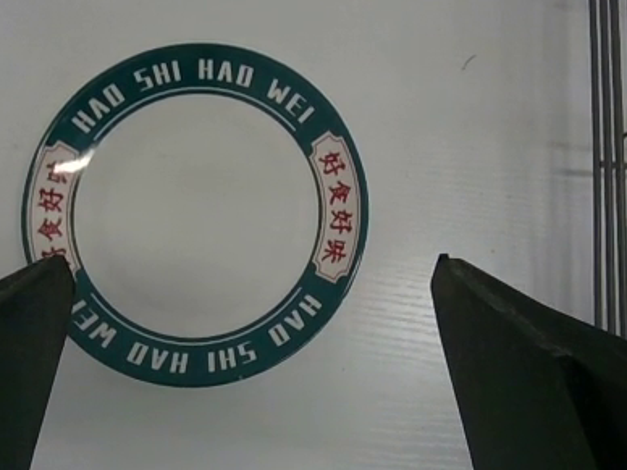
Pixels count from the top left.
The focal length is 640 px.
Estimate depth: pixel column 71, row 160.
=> 33.5 cm
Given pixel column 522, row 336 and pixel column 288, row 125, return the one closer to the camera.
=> Pixel column 522, row 336
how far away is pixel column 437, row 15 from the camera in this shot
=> 35.7 cm
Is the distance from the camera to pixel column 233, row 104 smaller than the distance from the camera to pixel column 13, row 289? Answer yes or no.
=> No
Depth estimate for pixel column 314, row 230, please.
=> 33.6 cm
